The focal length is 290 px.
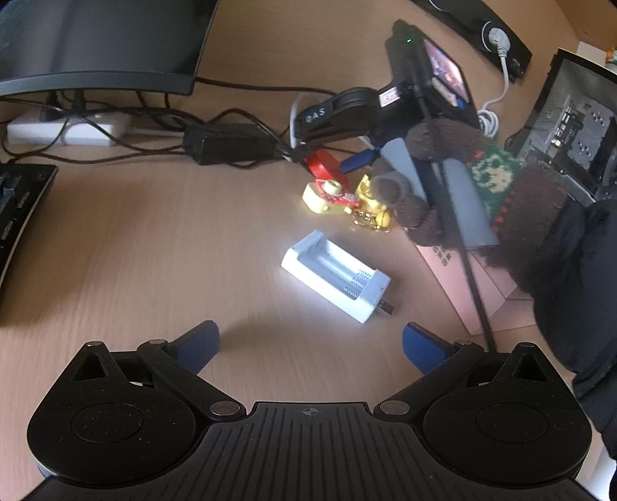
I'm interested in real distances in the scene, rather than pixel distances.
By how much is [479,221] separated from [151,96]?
38.5cm

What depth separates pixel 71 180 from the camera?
0.630 feet

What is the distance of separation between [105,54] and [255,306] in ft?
0.787

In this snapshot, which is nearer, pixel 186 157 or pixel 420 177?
pixel 420 177

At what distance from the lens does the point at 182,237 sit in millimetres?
197

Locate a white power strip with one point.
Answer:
(69, 131)

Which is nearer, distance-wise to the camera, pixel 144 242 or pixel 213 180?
pixel 144 242

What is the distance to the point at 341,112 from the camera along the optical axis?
202mm

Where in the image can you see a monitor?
(100, 39)

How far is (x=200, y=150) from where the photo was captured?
27.5 centimetres

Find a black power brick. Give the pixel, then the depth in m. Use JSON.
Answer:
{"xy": [228, 144], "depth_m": 0.293}

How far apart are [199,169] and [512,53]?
0.556 metres

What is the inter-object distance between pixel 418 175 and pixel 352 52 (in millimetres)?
253

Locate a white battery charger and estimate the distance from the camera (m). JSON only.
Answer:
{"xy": [335, 276], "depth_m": 0.216}

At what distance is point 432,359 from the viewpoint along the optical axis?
10.1 cm

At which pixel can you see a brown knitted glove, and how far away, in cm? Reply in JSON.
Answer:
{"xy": [457, 140], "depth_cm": 17.6}

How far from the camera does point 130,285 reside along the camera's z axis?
0.150 m

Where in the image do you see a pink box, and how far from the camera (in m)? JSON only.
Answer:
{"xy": [486, 285], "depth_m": 0.220}

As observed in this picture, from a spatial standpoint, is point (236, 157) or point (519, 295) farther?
point (236, 157)

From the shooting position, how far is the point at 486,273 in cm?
22.1

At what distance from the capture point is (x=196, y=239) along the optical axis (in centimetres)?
20.2

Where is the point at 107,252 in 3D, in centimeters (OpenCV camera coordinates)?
(-13.7, -0.1, 15.9)

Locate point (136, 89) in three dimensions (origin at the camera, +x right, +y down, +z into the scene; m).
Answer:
(-0.145, -0.137, 0.179)
